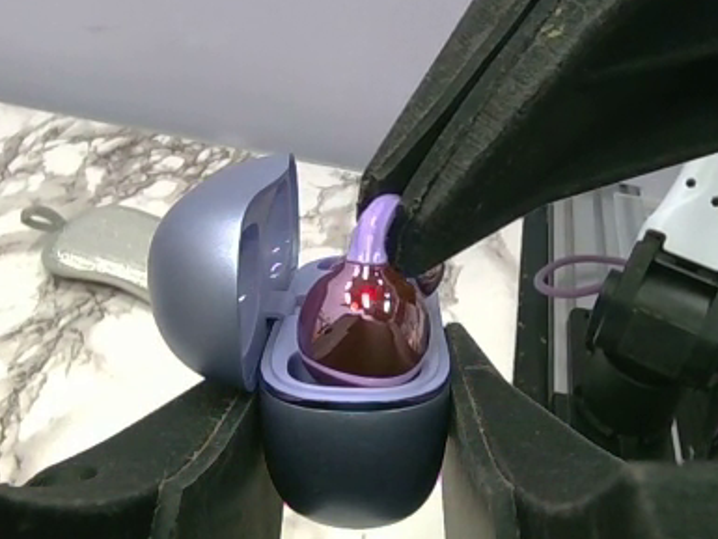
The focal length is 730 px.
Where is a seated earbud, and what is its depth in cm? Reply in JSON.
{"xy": [364, 319], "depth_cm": 9.7}
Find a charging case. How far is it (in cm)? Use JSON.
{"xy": [351, 454], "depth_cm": 9.5}
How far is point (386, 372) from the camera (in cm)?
9.7
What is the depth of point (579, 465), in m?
0.074
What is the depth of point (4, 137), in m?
0.696
